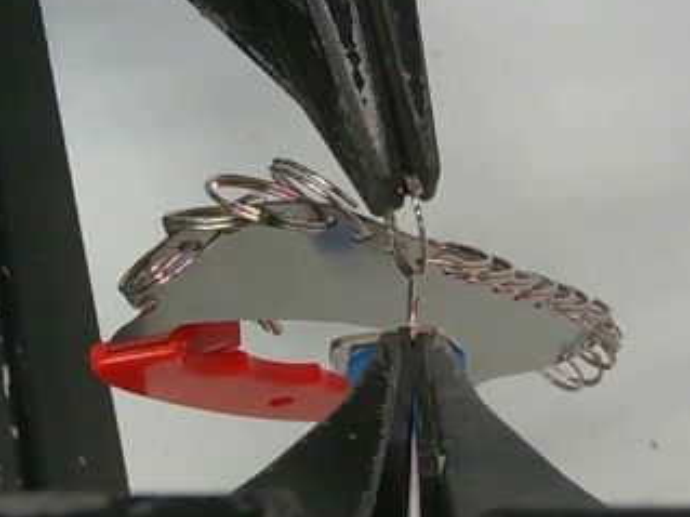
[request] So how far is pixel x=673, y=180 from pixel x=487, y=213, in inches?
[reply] 4.7 in.
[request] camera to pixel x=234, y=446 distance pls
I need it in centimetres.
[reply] 39.2 cm.
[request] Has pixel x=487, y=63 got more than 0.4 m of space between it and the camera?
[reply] Yes.
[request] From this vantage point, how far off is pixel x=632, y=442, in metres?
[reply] 0.410 m.
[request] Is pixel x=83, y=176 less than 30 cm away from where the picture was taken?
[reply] No.
